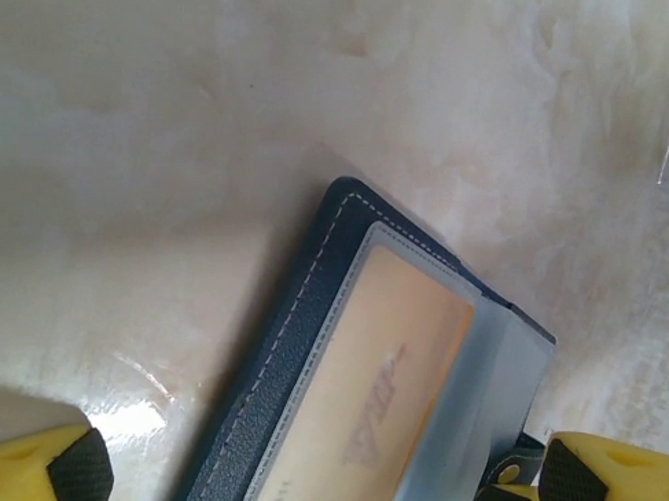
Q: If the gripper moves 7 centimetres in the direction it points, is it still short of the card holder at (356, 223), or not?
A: no
